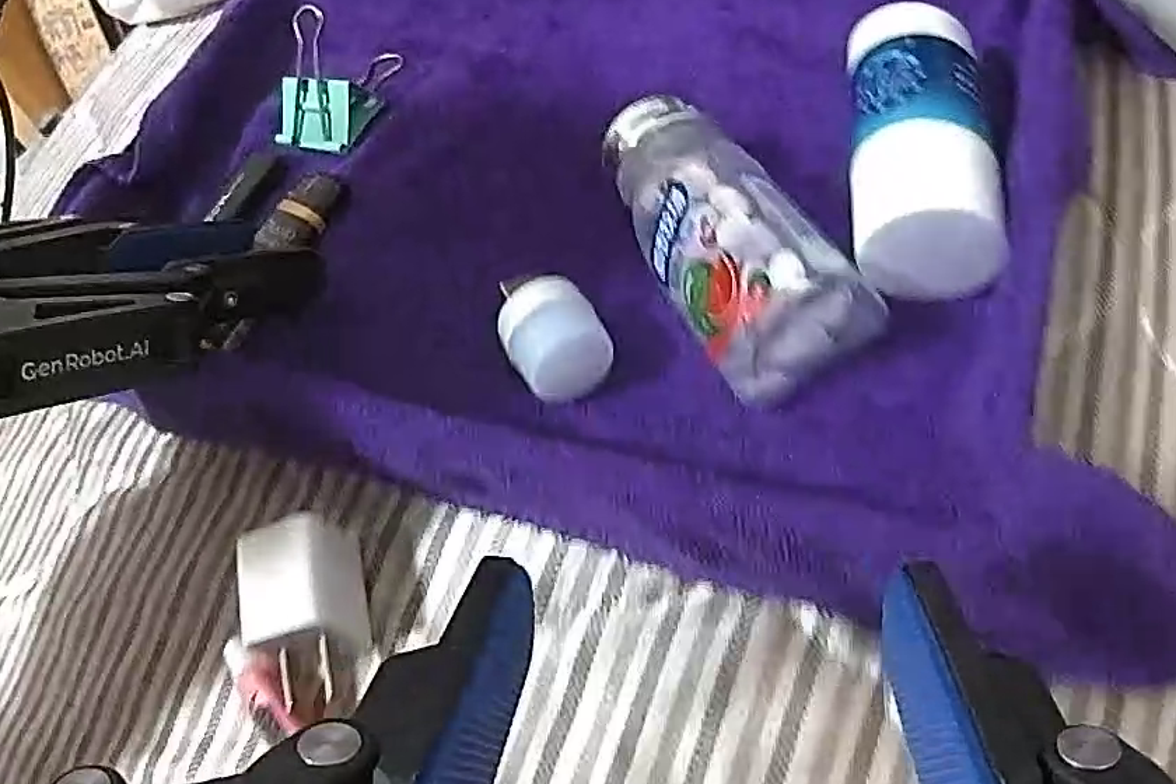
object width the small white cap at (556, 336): 1in
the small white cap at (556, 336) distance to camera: 8in
